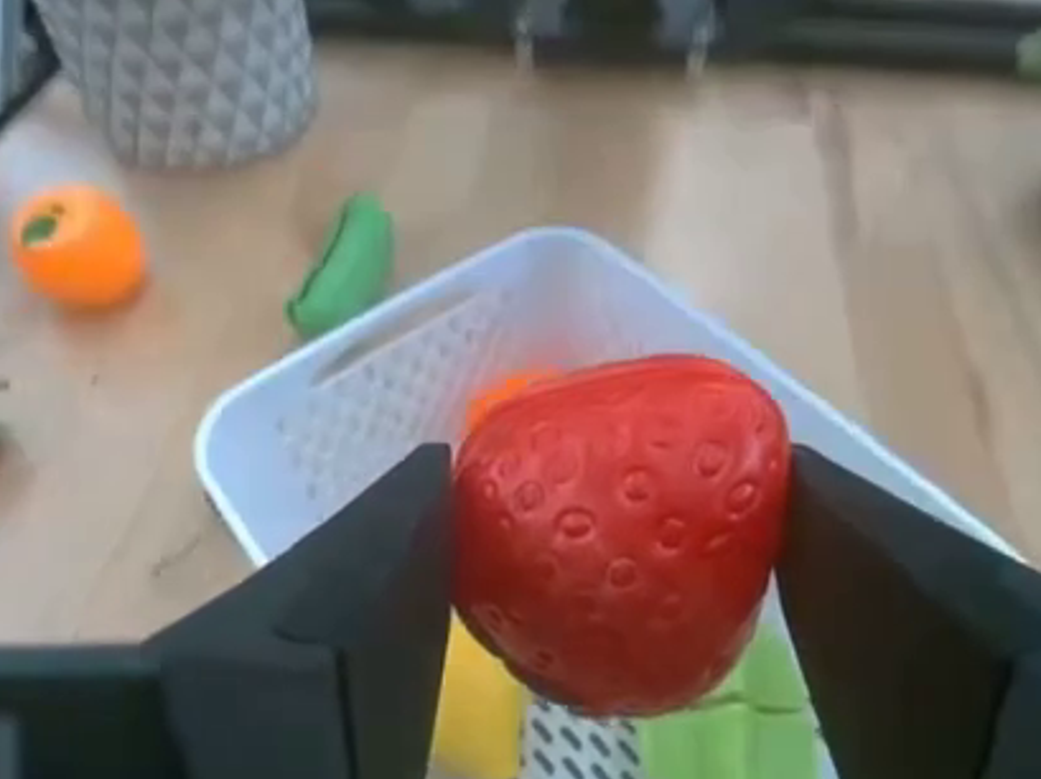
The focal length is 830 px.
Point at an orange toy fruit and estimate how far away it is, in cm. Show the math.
Location: (77, 238)
Edges: (77, 187), (77, 306)
Size in the image = 306 - 187 = 119 px
Actual size: about 5.4 cm
Depth = focal length * actual size / size in the image = 830 * 5.4 / 119 = 37.7 cm
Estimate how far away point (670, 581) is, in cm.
9.3
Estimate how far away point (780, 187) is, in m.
0.45
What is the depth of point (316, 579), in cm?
6.9
